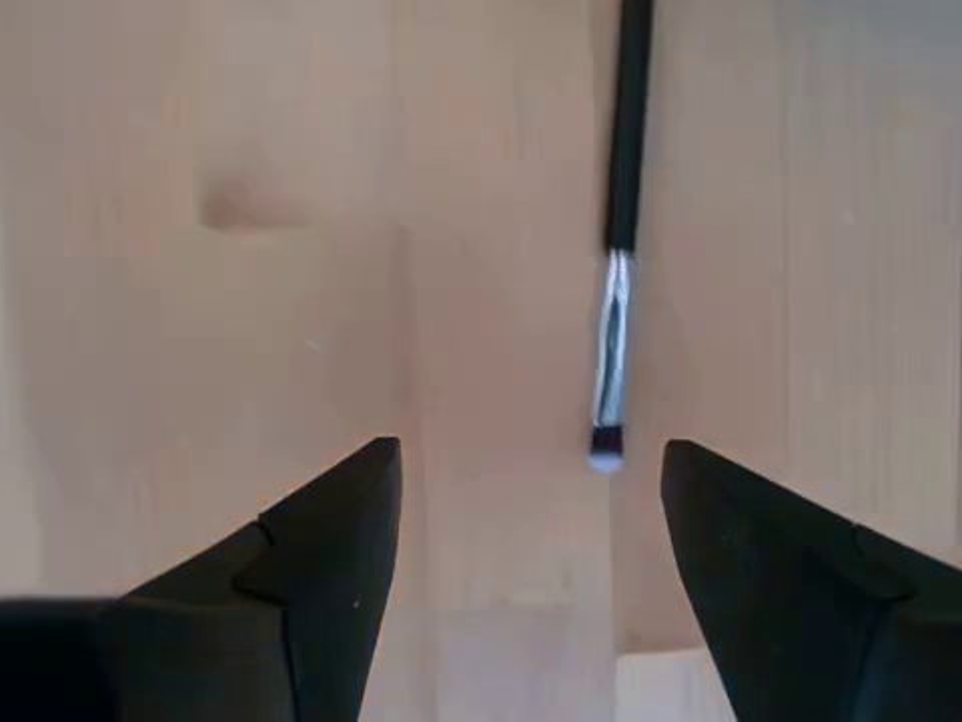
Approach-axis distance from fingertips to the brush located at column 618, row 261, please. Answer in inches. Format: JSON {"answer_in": 2.4}
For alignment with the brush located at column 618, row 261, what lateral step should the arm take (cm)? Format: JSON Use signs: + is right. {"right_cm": 2.3}
